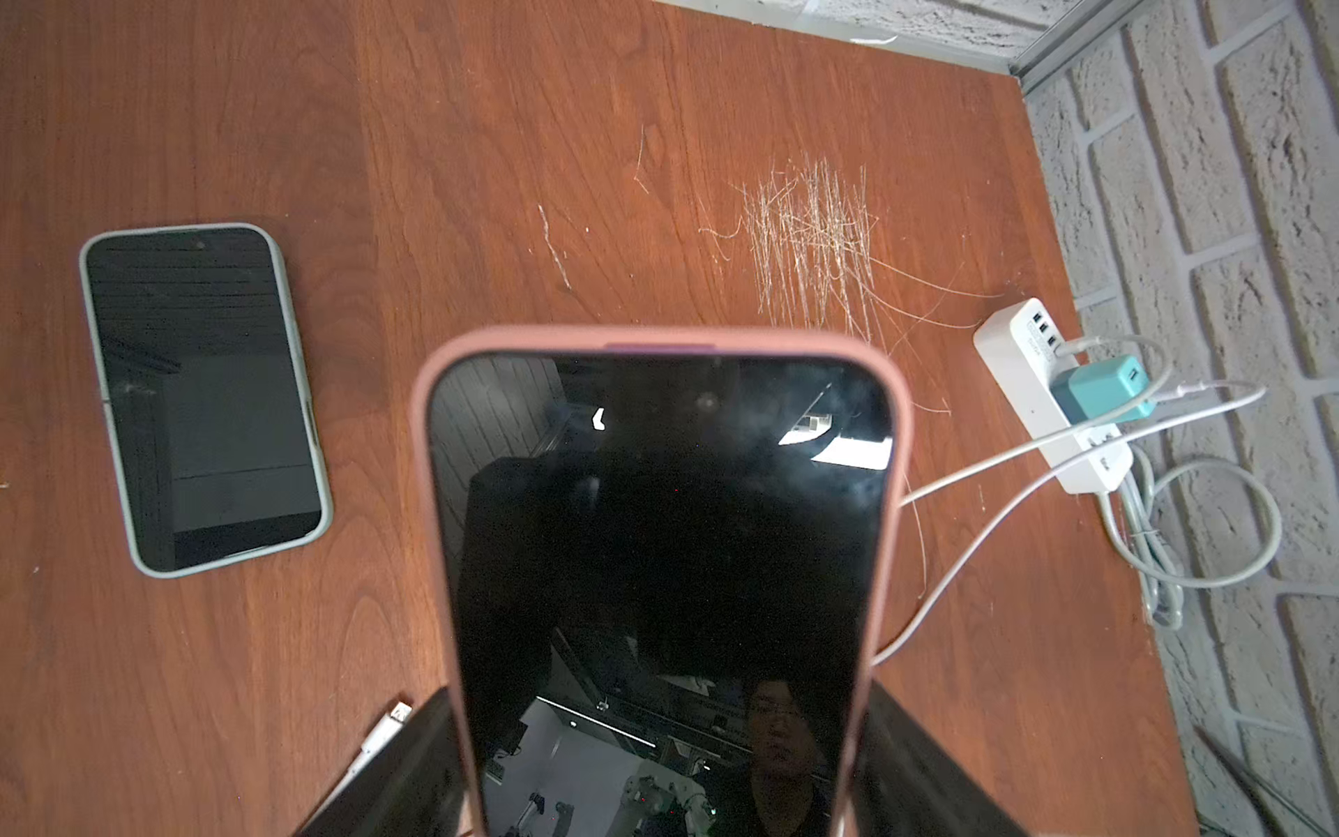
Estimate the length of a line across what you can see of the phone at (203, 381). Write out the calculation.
Actual span ≈ 15.3 cm
Endpoints: (174, 227), (237, 561)
Apparent span = √((237 - 174)² + (561 - 227)²) = 340 px
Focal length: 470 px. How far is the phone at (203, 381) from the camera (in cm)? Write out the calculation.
Depth = focal length · actual span / apparent span = 470 · 15.3 / 340 = 21.1 cm
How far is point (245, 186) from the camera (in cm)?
24.5
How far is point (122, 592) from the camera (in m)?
0.206
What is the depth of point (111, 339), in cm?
21.3
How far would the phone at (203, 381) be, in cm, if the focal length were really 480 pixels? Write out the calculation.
Depth = focal length · actual span / apparent span = 480 · 15.3 / 340 = 21.6 cm
